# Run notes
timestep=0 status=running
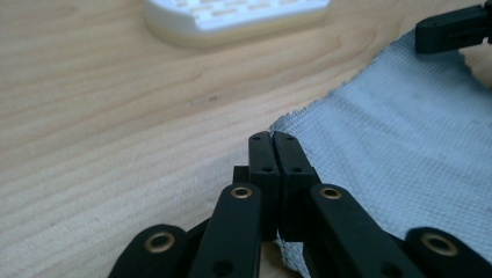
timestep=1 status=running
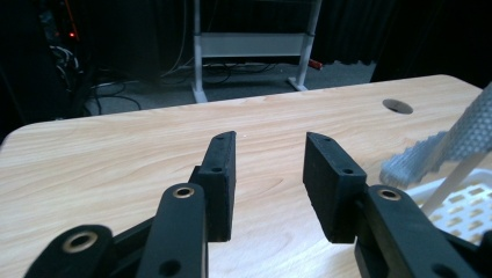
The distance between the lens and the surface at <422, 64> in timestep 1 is 131.5 centimeters.
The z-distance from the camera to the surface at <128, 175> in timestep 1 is 25.5 centimeters.
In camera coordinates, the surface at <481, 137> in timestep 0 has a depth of 17.3 centimeters.
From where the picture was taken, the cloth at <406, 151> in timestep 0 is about 15.3 centimeters away.
